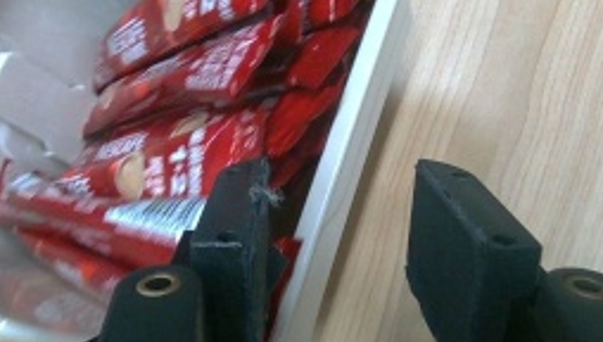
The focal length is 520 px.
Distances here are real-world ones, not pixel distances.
How far is it from the point at (x=369, y=293) over to the point at (x=195, y=155)?
Answer: 8.3 cm
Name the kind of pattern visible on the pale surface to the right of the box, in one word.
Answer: Woodgrain
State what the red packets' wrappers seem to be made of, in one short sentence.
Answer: They seem to be made of thin, shiny plastic film.
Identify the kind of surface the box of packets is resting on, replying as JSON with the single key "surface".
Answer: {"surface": "table or countertop"}
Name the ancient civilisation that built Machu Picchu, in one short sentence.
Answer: Machu Picchu was built by the Inca civilisation.
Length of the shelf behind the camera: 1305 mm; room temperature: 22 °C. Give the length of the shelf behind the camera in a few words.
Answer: 1305 mm
Measure the point at (x=492, y=119) to the red wrappers at (x=195, y=81), straight line.
Answer: 10.6 cm
